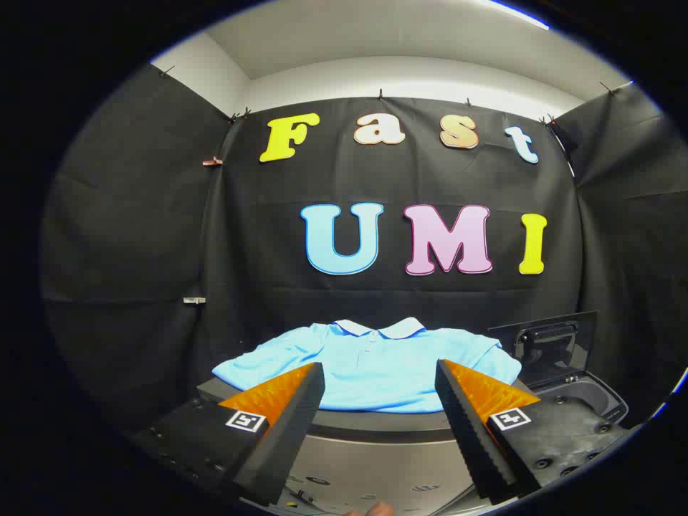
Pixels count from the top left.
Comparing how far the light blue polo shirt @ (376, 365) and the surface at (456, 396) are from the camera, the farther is the light blue polo shirt @ (376, 365).
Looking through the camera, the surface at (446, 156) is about 88.4 cm away.
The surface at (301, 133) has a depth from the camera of 97.8 cm.
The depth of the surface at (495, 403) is 6.7 cm.
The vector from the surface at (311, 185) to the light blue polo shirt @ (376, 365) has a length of 87.2 cm.
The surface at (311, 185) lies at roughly 95.9 cm from the camera.
